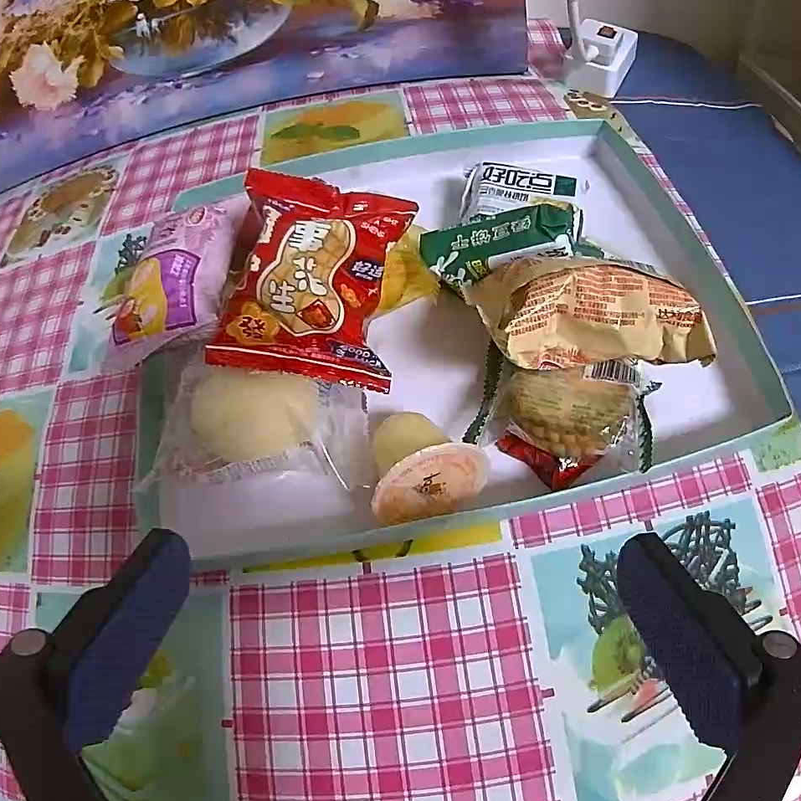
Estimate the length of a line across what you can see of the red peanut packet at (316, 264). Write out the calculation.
Real size ≈ 7.6 cm
Opposite edges: (296, 374), (331, 186)
Size in pixels = √((331 - 296)² + (374 - 186)²) = 191 px
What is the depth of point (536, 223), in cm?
21.1
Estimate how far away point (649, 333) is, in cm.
18.1
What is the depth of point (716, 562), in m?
0.19
